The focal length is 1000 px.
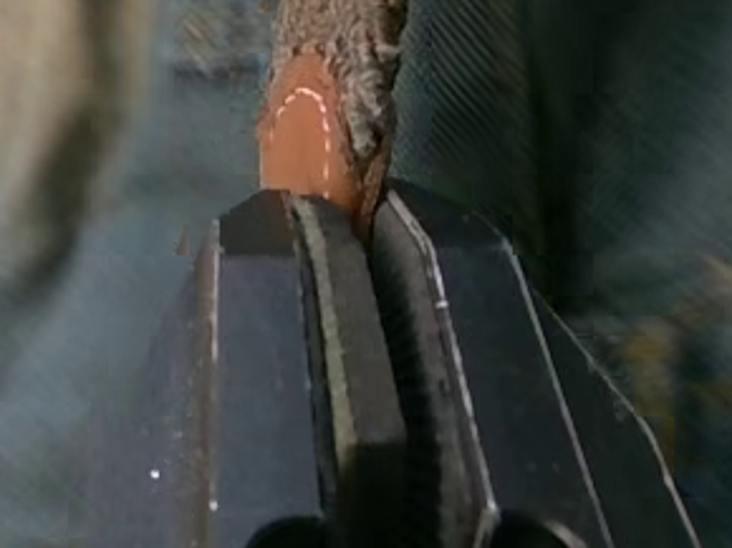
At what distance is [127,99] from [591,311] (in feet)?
0.363

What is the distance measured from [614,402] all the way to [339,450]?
0.020 metres

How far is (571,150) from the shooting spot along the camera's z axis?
0.131 meters

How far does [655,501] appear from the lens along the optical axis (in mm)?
64

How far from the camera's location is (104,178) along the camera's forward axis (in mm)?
196

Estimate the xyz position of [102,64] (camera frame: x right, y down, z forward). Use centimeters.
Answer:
(-5.6, -4.4, 20.4)

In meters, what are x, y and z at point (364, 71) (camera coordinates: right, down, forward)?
(0.000, -0.017, 0.085)

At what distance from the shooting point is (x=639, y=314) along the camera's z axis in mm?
124

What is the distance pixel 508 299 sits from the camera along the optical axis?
0.237 feet

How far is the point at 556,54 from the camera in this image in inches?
5.16

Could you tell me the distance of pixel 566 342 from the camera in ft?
0.234

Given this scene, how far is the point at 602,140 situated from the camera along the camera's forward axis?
0.130 meters

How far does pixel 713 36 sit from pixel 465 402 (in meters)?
0.080

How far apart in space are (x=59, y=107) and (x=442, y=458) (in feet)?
0.537

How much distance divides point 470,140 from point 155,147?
0.081 meters

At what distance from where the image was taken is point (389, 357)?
73 mm

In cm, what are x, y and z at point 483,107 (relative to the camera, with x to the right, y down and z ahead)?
(1.5, -2.2, 12.9)

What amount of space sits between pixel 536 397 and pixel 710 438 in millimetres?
57
